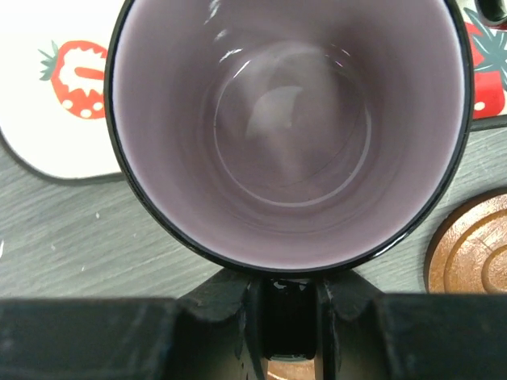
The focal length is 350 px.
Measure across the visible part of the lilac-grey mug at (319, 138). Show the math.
Actual size ~ 8.6 cm
Endpoints: (111, 138), (466, 138)
Apparent size = 466 - 111 = 355 px
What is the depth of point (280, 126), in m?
0.169
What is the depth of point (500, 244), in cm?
21.5
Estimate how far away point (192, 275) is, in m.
0.242
